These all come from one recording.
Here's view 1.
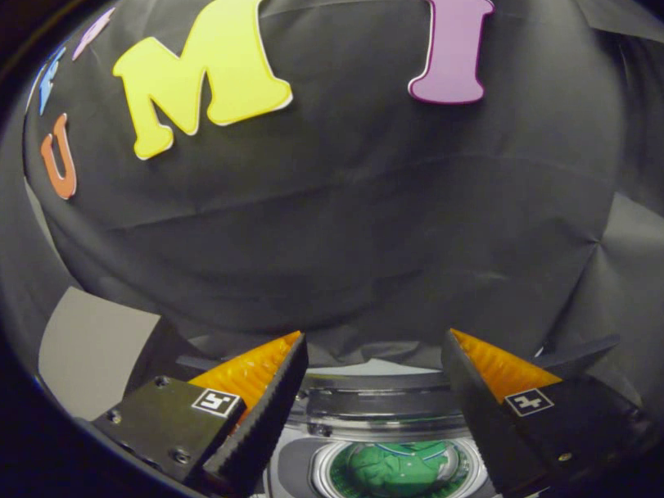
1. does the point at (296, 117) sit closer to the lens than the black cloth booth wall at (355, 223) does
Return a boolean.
True
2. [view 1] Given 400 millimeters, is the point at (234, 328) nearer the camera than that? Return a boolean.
False
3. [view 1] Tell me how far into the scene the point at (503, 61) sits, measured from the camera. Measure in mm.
Approximately 240 millimeters
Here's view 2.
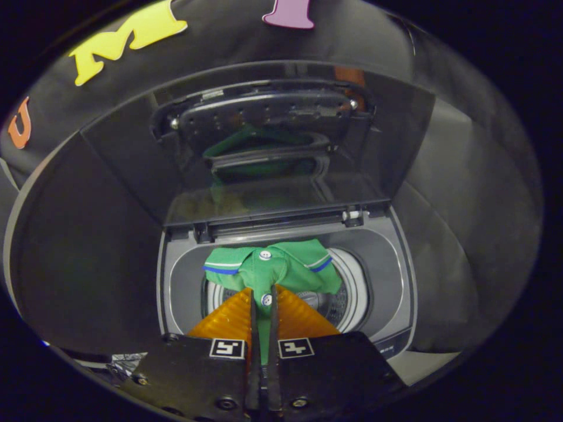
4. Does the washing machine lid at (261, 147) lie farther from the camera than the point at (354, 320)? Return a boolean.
False
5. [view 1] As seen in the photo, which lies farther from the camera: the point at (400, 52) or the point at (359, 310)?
The point at (359, 310)
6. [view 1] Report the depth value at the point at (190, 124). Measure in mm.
Approximately 351 millimeters
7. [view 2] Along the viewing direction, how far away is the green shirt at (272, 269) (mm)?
Approximately 153 millimeters
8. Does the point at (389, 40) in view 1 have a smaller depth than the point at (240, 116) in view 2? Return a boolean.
False
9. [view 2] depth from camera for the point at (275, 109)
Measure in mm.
Approximately 139 millimeters
